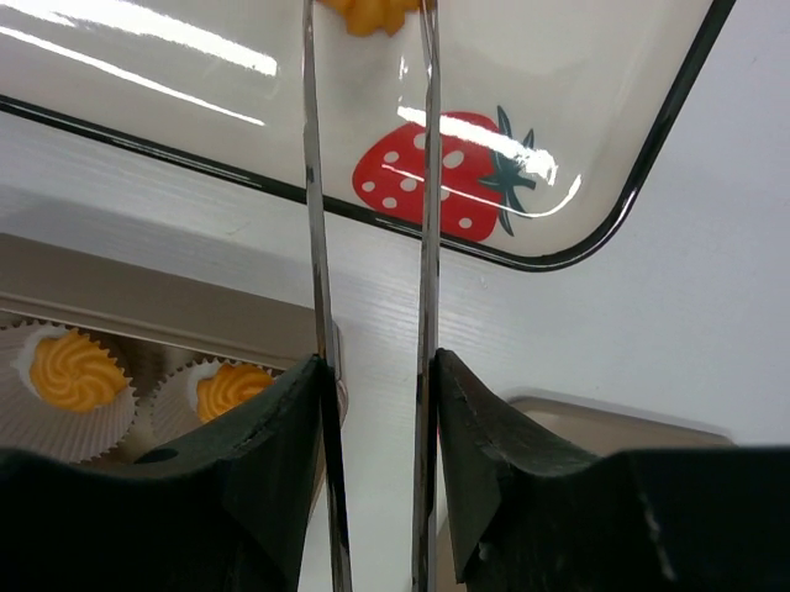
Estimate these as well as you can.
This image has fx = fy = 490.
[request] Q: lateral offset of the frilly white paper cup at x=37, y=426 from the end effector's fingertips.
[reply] 166 millimeters to the left
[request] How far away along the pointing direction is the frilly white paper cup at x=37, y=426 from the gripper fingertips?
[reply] 21 millimeters
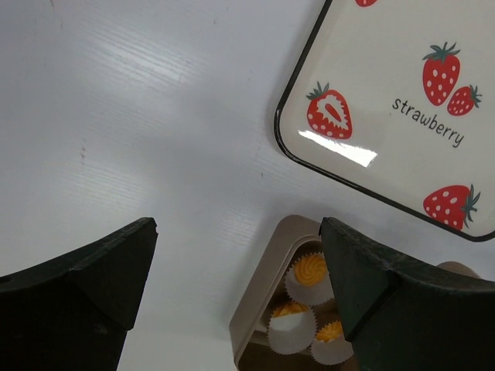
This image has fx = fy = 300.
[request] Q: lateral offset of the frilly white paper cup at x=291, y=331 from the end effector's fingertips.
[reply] 60 millimeters to the right
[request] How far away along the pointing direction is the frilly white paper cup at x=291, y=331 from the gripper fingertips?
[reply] 22 millimeters
